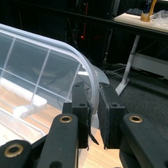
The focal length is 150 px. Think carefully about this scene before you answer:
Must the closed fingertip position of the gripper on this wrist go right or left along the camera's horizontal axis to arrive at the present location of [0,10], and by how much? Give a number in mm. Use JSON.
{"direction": "left", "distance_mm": 659}

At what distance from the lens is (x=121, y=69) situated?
6.147ft

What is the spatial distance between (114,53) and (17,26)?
1.113 metres

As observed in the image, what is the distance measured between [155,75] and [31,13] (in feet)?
4.941

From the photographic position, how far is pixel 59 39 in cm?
144.4

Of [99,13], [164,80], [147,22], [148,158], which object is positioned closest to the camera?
[148,158]

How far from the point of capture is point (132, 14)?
111.0cm

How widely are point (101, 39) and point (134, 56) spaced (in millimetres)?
413

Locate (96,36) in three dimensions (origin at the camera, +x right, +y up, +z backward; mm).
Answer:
(136, 531, -1713)

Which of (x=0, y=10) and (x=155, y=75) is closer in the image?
(x=0, y=10)

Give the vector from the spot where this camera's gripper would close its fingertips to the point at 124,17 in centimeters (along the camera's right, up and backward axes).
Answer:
(26.2, 45.3, -90.8)

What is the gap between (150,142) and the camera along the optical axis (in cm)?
5.7

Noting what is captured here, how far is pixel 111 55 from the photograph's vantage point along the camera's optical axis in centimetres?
189.3

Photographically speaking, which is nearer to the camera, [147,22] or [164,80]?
[147,22]

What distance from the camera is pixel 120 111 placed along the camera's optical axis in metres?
0.077

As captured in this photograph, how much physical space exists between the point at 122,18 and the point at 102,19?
0.173m

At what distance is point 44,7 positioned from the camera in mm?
1106

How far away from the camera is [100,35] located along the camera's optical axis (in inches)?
65.12

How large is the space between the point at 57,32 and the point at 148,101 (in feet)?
3.587

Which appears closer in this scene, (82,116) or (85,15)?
(82,116)

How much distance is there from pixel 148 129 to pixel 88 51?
6.189ft

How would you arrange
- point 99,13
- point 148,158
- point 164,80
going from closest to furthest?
1. point 148,158
2. point 99,13
3. point 164,80

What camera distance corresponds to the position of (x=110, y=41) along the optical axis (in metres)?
1.781

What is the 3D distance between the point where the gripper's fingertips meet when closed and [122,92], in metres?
1.534

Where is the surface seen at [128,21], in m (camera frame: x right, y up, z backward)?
(0.269, 0.380, -0.927)

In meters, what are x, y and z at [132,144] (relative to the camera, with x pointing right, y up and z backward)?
(0.019, -0.024, -0.061)

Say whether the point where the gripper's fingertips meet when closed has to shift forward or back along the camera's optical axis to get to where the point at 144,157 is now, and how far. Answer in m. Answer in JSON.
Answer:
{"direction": "back", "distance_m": 0.060}
